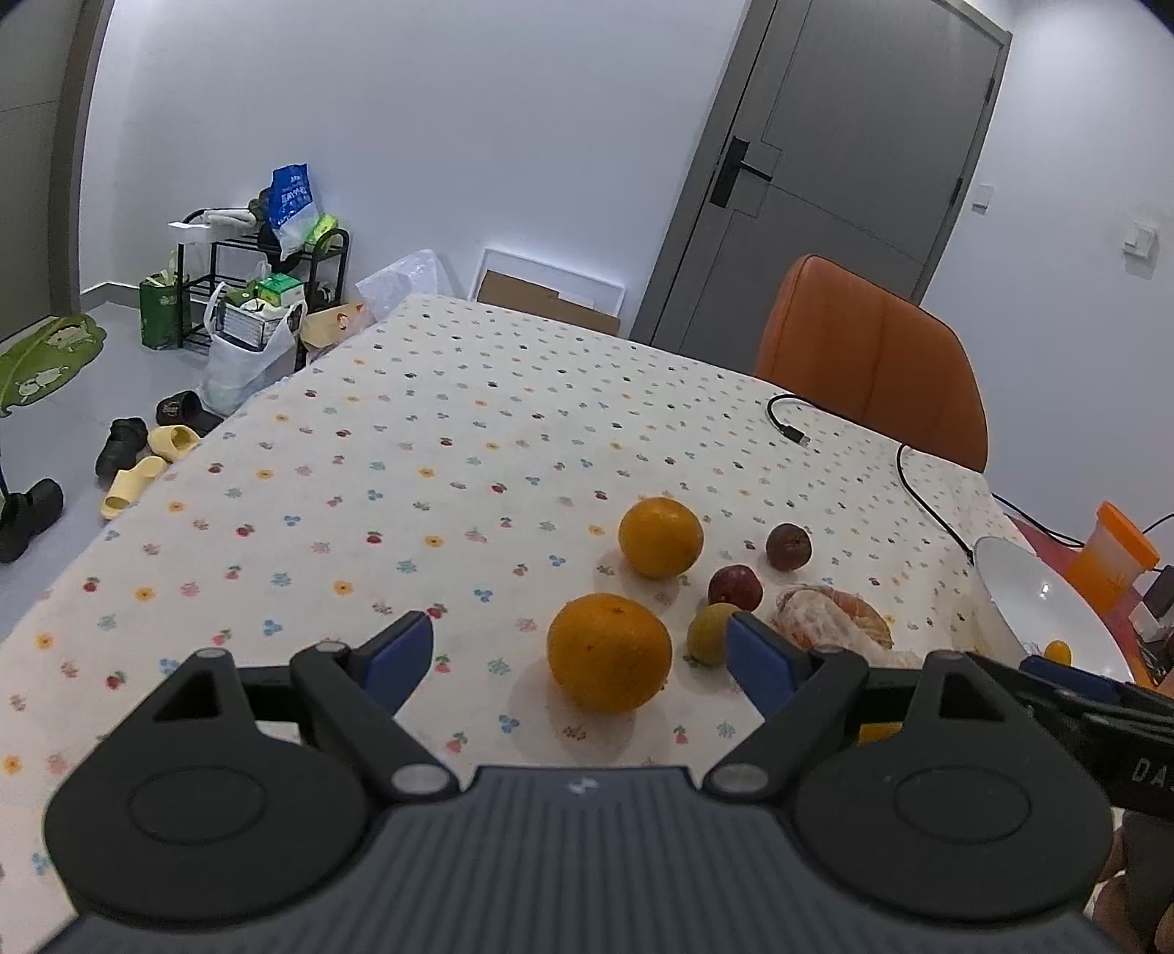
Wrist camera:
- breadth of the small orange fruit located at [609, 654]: 4.2 centimetres
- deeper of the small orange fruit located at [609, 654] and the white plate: The white plate
